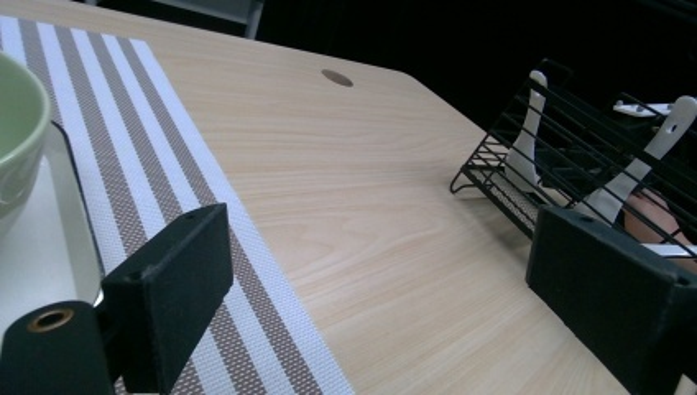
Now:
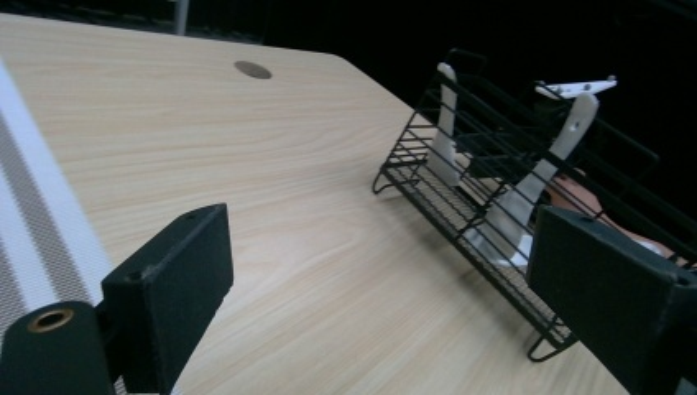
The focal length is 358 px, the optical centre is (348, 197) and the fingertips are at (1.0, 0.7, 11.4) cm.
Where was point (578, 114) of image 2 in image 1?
[676, 118]
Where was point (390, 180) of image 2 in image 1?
[470, 179]
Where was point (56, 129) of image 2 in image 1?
[195, 107]
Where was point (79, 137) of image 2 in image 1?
[211, 115]
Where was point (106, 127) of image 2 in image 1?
[229, 110]
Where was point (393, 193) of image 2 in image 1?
[469, 194]
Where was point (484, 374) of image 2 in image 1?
[568, 360]
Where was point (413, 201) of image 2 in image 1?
[493, 199]
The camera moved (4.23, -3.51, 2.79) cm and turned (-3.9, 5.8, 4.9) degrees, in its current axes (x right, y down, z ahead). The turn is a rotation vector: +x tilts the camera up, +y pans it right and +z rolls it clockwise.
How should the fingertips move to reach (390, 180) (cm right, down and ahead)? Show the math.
Match in image 1: (470, 179)
Lens distortion: small
With the camera's turn undone = (470, 179) rotated by (3.9, -5.8, -4.9) degrees = (429, 147)
Parallax in x = 429 - 390 = 39 px
Pixels from centre = 429 - 348 = 81 px
Depth = (focal length · move right - pixels from centre · move ahead) / parallax = (358 · 4.23 - 81 · 2.79) / 39 = (1514.34 - 225.99) / 39 = 1288.35 / 39 = 33.0 cm
Right of the camera = (x - centre x) · depth / focal length = (390 - 348) · 33.0 / 358 = 3.9 cm
Down from the camera = (y - centre y) · depth / focal length = (180 - 197) · 33.0 / 358 = -1.6 cm
Offset = (right, down, depth) - fingertips = (3.9, -1.6, 33.0) - (1.0, 0.7, 11.4) = (2.9, -2.3, 21.6) cm
Between the fingers? no
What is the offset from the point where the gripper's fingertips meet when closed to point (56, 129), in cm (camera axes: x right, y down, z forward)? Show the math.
Match in image 1: (195, 107)
Lens distortion: small
With the camera's turn undone = (195, 107) rotated by (3.9, -5.8, -4.9) degrees = (138, 91)
Parallax in x = 138 - 56 = 82 px
Pixels from centre = 138 - 348 = -210 px
Depth = (focal length · move right - pixels from centre · move ahead) / parallax = (358 · 4.23 - (-210) · 2.79) / 82 = (1514.34 - (-585.9)) / 82 = 2100.24 / 82 = 25.6 cm
Right of the camera ≈ -21.1 cm
Down from the camera ≈ -5.0 cm
Offset = (right, down, depth) - fingertips = (-21.1, -5.0, 25.6) - (1.0, 0.7, 11.4) = (-22.1, -5.7, 14.2) cm
Between the fingers? no
